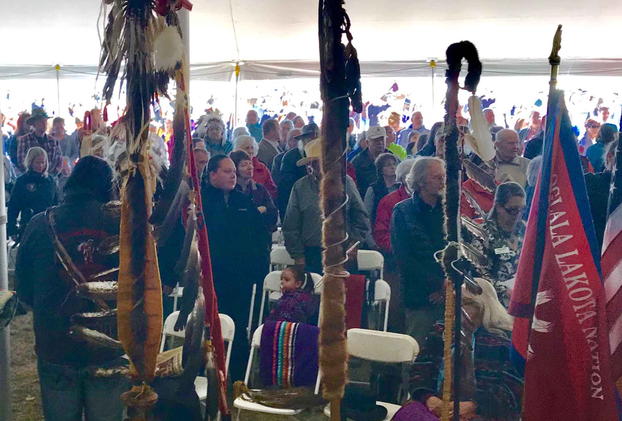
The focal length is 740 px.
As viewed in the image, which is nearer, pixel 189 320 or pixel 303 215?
pixel 189 320

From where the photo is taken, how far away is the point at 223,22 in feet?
32.8

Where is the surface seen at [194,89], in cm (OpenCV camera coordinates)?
(-191, -198, 1212)

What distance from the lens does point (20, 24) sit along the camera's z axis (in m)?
9.92

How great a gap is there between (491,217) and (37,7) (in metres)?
7.02

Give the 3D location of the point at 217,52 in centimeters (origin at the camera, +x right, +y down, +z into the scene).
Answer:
(-144, -243, 1137)

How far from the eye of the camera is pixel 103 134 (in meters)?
4.66

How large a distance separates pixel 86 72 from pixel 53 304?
9785 millimetres

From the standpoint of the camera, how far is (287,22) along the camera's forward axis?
398 inches

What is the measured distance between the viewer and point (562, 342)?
264 cm

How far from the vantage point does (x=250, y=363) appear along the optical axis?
4446 mm

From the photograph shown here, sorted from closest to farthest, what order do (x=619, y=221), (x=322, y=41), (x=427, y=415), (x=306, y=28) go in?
1. (x=322, y=41)
2. (x=619, y=221)
3. (x=427, y=415)
4. (x=306, y=28)

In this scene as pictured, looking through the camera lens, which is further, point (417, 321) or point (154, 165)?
point (417, 321)

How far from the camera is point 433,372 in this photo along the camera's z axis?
3.78m

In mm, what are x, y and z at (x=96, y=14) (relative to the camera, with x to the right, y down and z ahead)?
(-2788, -2557, 9678)

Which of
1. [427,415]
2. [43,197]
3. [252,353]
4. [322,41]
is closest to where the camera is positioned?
[322,41]

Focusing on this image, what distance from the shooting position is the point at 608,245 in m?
2.86

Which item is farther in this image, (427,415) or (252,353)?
(252,353)

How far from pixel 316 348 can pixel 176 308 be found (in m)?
1.43

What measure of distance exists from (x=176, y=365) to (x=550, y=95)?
196 centimetres

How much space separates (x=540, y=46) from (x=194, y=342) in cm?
987

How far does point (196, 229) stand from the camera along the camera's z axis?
2510 mm

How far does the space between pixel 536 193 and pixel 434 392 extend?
4.36 ft
